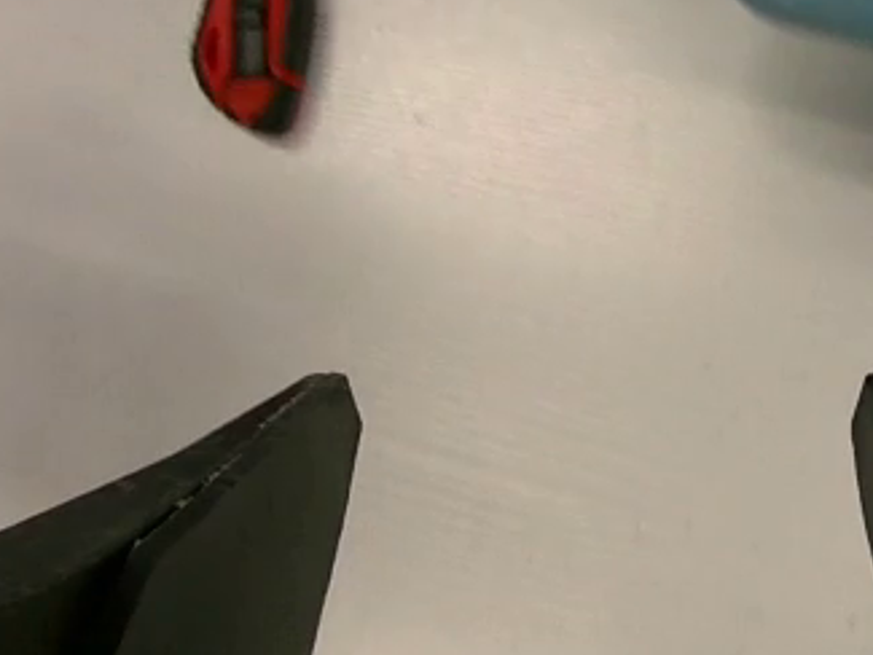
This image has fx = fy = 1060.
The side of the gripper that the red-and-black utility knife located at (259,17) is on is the left.
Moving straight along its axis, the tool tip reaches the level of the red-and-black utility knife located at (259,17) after 213 millimetres.
